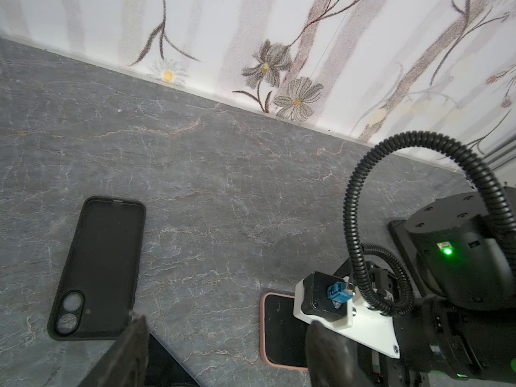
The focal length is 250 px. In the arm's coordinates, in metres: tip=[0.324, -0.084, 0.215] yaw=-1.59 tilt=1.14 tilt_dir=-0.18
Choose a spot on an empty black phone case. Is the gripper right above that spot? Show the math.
Empty black phone case: pixel (98, 269)
Spot straight below the gripper: (157, 369)
Error right in the image ≈ -0.078 m
Error up in the image ≈ 0.086 m
Image right, in the arm's axes = (cos(yaw), sin(yaw)) = (cos(-1.59), sin(-1.59)) = (-0.019, -1.000)
Image up, in the arm's axes = (-sin(yaw), cos(yaw)) = (1.000, -0.019)
Move = error right × image right + error up × image up = -0.078 × (-0.019, -1.000) + 0.086 × (1.000, -0.019) = (0.087, 0.076) m
New position = tip + move = (0.324, -0.084) + (0.087, 0.076) = (0.411, -0.008) m
Distance to move = √(0.087² + 0.076²) = 0.116 m
Lined up (within 0.02 m)? 0.116 ≥ 0.02, so no
